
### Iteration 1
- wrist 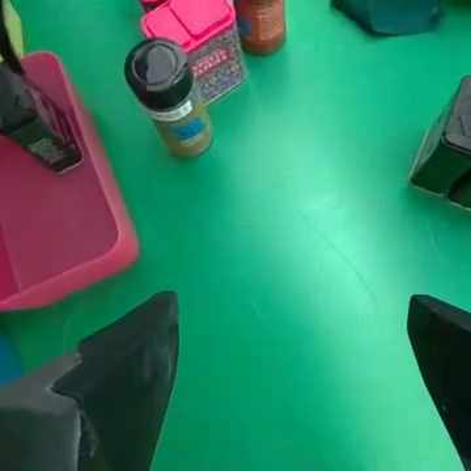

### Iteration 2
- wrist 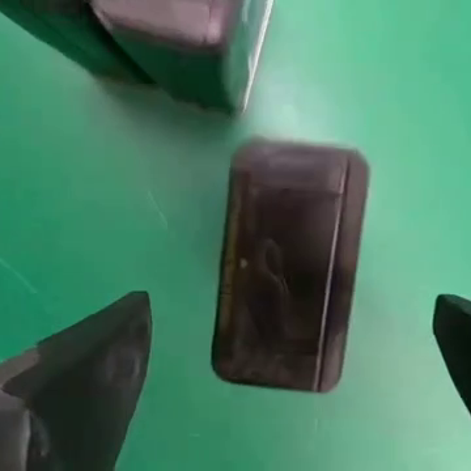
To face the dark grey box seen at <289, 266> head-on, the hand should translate 3 millimeters left and 16 millimeters up.
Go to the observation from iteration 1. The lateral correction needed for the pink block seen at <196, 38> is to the left.
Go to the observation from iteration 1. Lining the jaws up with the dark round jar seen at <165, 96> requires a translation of 73 millimeters left and 45 millimeters up.
